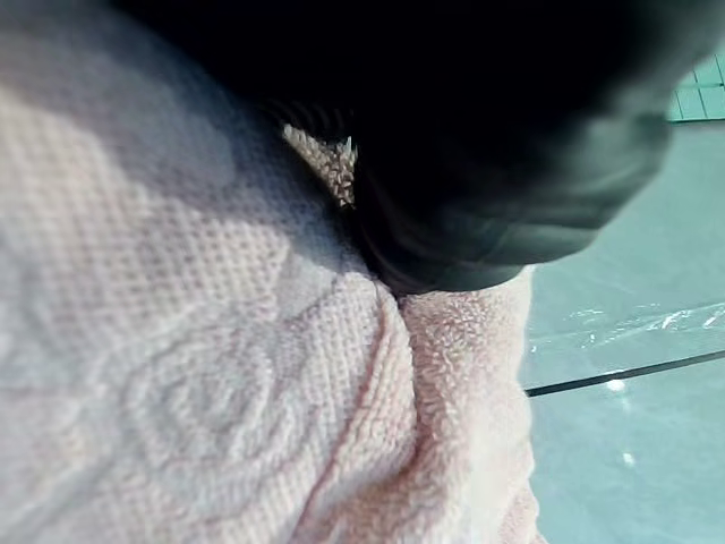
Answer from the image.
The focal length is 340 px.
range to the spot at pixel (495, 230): 67 mm.
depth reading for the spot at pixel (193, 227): 65 mm.
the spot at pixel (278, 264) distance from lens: 71 mm.
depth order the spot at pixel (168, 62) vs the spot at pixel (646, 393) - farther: The spot at pixel (646, 393).
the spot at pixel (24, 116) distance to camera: 51 mm.
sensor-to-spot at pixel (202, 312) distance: 66 mm.
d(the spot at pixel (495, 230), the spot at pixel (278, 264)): 44 mm.
